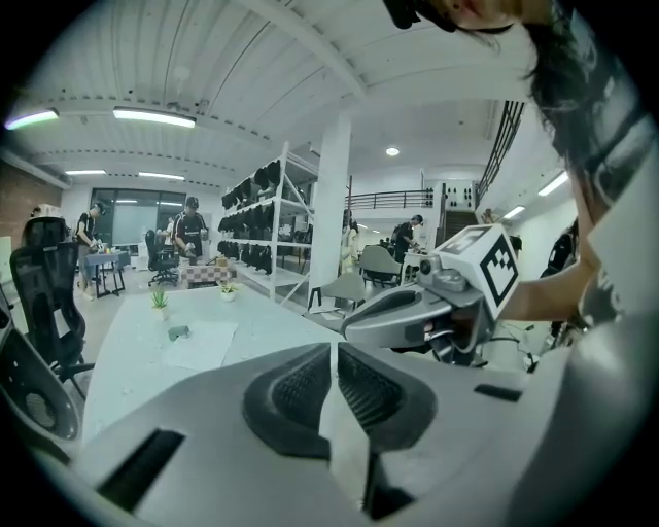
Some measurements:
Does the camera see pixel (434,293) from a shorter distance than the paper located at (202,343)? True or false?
True
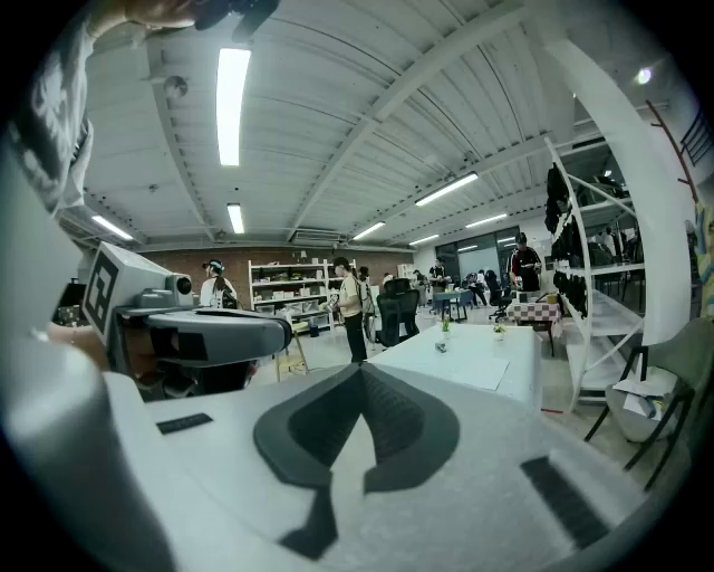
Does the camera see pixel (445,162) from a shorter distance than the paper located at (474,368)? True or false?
False
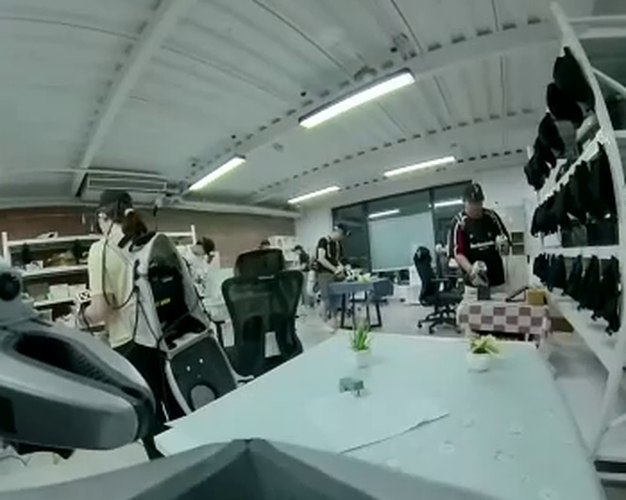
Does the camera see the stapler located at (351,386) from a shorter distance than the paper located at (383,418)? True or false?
False
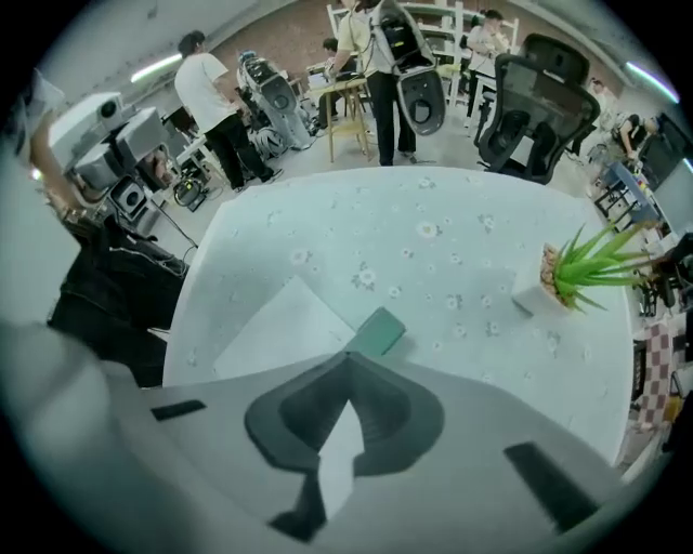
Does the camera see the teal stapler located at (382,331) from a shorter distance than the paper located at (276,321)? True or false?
True
